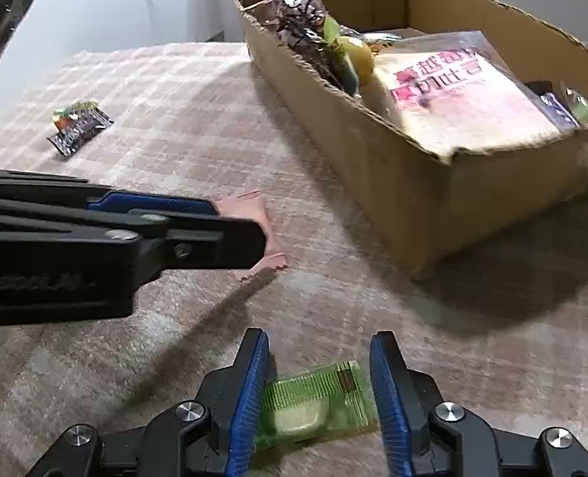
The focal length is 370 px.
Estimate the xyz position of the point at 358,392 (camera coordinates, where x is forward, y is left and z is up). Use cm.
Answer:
(11.4, -2.1, -5.0)

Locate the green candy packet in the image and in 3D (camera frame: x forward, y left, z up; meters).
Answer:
(314,406), at (0.112, -0.006, -0.054)

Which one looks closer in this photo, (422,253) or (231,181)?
(422,253)

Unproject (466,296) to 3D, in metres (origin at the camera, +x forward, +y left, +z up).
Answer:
(0.133, -0.067, -0.022)

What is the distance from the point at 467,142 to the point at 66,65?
502 mm

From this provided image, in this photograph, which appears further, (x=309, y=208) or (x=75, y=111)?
(x=75, y=111)

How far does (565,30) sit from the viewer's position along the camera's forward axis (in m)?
0.439

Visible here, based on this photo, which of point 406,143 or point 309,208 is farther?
point 309,208

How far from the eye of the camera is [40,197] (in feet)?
0.404

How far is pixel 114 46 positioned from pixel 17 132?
28.8 centimetres

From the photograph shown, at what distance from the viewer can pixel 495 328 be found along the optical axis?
0.122 meters

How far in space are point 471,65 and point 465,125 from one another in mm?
39

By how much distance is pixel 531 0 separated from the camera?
1.432ft

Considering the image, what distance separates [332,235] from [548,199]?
0.310ft

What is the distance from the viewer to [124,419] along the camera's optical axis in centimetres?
11.5

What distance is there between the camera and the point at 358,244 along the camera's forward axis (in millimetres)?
156

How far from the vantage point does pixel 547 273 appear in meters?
0.133

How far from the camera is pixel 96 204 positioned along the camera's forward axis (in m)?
0.130
